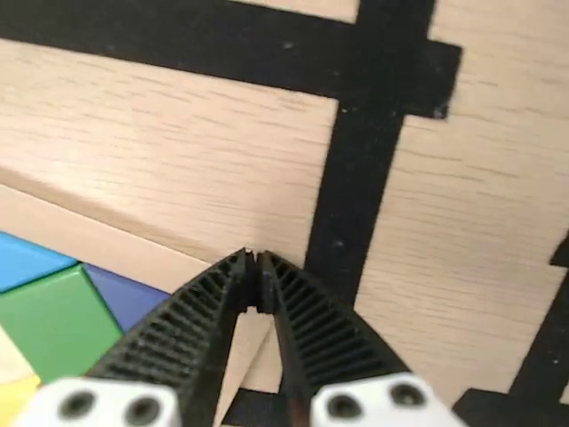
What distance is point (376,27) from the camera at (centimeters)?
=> 10.0
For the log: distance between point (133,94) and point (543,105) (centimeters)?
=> 10.8
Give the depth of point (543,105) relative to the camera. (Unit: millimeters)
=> 106
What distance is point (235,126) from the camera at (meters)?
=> 0.110
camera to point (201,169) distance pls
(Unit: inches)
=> 4.5
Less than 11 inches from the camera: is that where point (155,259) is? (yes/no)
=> Yes.
